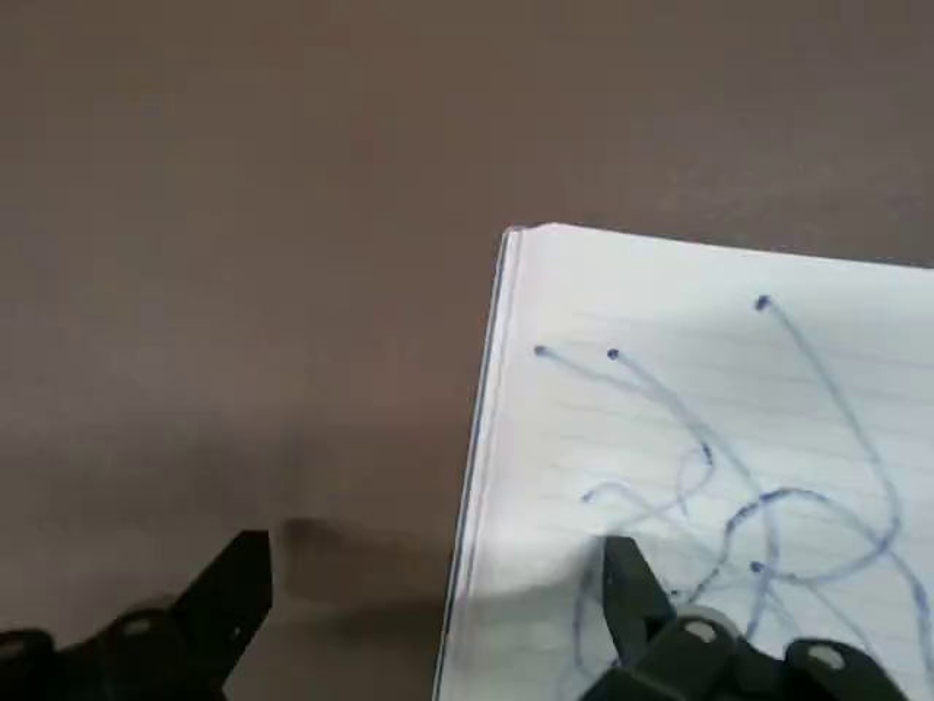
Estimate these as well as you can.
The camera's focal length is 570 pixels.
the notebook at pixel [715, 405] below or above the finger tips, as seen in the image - above
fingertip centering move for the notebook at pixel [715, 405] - 0.071 meters right, 0.040 meters up
